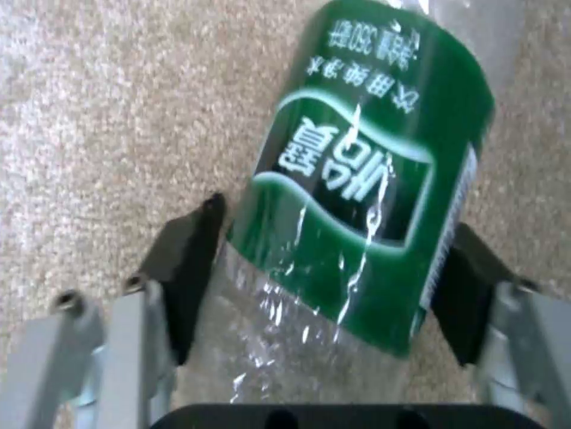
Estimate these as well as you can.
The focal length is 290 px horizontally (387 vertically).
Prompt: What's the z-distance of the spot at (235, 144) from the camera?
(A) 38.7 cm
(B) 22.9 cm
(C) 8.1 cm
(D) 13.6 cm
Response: (D)

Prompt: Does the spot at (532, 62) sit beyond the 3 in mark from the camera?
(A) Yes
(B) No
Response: (A)

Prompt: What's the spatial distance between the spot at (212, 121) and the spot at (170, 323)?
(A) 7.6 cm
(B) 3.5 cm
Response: (A)

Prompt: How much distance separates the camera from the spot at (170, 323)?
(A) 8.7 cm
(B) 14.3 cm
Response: (A)

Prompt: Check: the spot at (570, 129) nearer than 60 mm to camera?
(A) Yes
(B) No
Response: (B)

